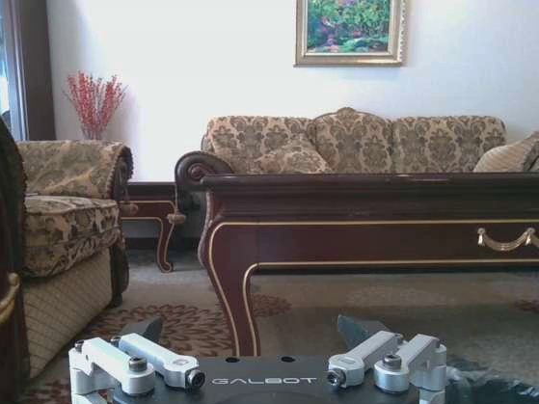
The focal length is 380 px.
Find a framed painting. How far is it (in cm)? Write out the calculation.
Position in the image: (351, 33)
Edge pixels: (297, 32), (404, 32)
Size in the image = 404 - 297 = 107 px
Actual size ~ 77.5 cm
Depth = focal length * actual size / size in the image = 380 * 77.5 / 107 = 275.2 cm
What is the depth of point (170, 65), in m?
2.773
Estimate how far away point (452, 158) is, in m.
2.507
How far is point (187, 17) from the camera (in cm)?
272.7
